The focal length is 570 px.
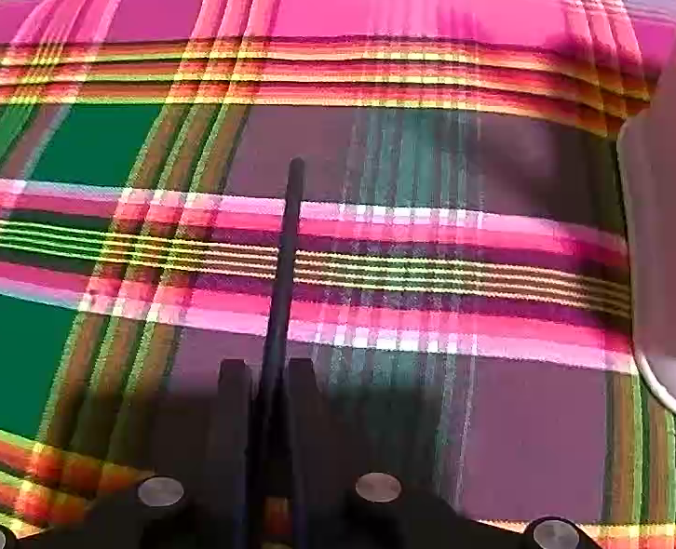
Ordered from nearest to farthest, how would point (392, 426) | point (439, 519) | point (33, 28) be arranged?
point (439, 519) < point (392, 426) < point (33, 28)

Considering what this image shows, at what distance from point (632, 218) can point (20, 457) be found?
175 mm

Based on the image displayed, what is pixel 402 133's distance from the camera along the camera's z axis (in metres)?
0.164

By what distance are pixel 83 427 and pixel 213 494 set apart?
0.065 meters

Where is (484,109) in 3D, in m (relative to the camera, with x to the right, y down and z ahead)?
(0.046, -0.049, 0.167)

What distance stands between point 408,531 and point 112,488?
0.078m

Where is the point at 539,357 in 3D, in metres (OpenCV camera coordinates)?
(0.048, 0.020, 0.130)

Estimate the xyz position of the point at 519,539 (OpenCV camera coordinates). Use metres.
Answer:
(0.028, 0.040, 0.077)

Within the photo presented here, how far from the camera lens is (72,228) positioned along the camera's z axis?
0.505 ft

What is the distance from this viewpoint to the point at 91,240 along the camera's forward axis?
0.152 meters

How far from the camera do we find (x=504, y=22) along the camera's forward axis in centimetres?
18.5

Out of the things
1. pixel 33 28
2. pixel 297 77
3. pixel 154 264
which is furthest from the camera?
pixel 33 28

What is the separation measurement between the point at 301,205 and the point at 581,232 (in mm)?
77

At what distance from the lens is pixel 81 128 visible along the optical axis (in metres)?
0.173

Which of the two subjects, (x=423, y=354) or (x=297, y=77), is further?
(x=297, y=77)

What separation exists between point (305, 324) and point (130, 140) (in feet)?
0.278

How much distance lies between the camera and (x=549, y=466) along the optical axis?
11.8 cm

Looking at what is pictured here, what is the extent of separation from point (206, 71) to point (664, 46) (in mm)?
172

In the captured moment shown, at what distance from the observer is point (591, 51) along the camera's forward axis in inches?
7.03

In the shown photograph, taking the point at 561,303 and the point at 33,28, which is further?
the point at 33,28

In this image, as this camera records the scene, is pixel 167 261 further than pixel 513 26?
No

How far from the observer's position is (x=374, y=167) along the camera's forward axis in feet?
0.519

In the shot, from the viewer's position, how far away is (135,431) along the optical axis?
4.97 inches
